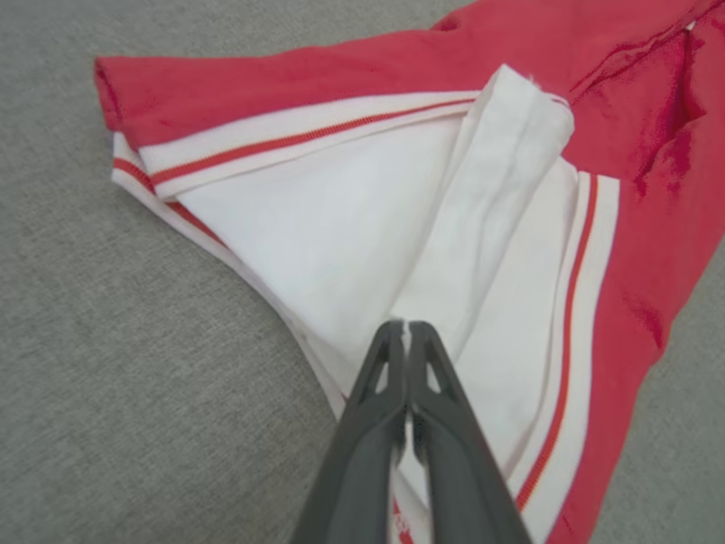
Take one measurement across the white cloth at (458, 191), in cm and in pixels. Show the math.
Physical span ≈ 22.0 cm
Opposite edges: (169, 57), (688, 299)
Span in the image = √((688 - 169)² + (299 - 57)²) = 573 px
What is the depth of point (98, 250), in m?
0.130
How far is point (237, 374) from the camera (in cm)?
12.9
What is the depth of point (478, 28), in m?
0.193
